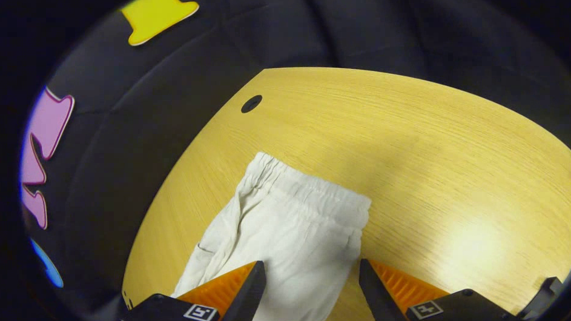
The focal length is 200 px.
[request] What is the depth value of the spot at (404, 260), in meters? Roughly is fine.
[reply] 0.11 meters
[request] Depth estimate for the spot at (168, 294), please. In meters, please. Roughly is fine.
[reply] 0.22 meters
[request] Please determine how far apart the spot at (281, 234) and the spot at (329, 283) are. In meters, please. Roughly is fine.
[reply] 0.07 meters
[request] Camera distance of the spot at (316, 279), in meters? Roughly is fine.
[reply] 0.13 meters
